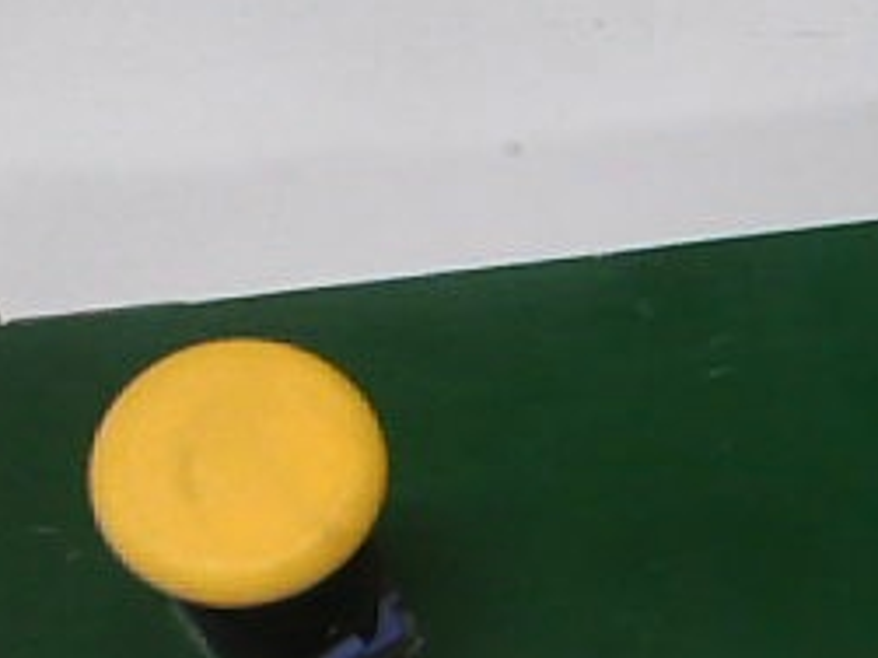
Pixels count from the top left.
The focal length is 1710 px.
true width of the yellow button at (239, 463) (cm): 3.7
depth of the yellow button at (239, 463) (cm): 21.8
